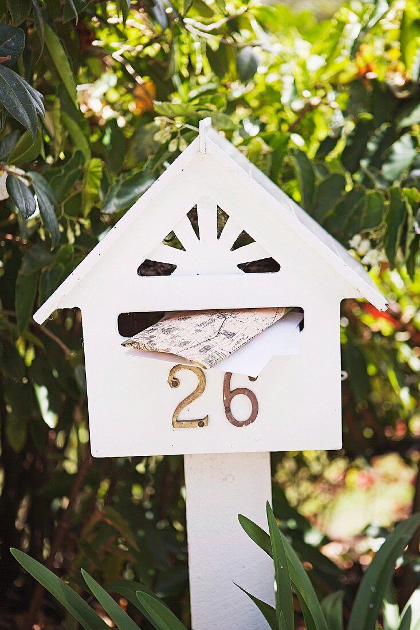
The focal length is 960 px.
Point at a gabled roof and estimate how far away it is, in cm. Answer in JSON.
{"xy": [263, 188], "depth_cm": 113.9}
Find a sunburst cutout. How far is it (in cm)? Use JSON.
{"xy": [208, 246], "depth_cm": 119.8}
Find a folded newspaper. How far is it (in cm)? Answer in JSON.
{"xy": [205, 333], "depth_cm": 113.1}
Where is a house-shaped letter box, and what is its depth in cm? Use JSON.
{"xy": [214, 283], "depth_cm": 119.3}
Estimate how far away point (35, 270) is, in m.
1.367
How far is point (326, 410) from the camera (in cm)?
122.6
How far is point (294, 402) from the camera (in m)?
1.224
